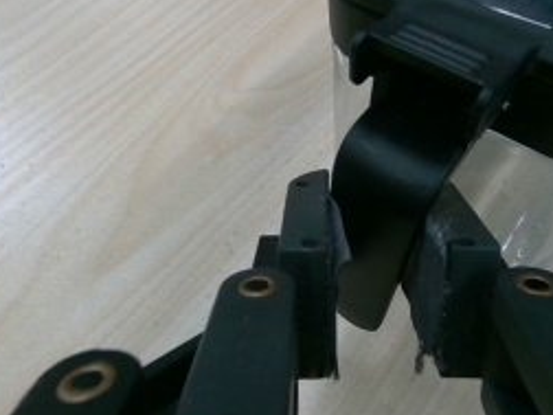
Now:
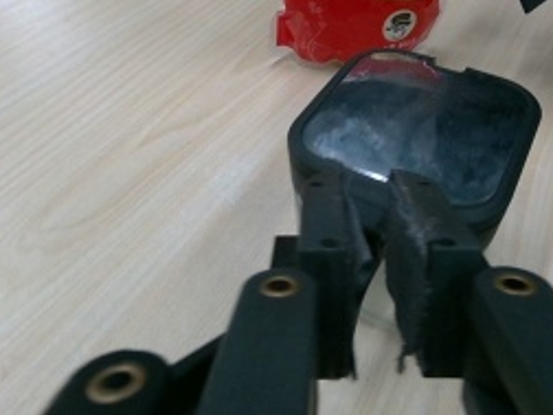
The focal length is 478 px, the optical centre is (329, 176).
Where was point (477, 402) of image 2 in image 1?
on the gripper
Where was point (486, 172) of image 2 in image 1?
moved
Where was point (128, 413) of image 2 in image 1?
on the gripper
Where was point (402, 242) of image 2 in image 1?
on the gripper
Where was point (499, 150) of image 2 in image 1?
moved
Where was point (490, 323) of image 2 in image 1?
on the gripper
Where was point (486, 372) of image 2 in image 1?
on the gripper
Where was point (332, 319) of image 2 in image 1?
on the gripper
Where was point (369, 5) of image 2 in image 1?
out of view
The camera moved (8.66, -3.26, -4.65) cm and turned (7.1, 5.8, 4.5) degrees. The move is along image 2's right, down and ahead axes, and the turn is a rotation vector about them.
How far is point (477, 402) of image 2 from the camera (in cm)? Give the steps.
In image 1: it moves with the camera, so can't triangulate
Depth by eye ≈ 7.3 cm
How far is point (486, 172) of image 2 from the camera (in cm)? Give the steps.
In image 1: it moved, so can't triangulate
Depth by eye ≈ 14.0 cm
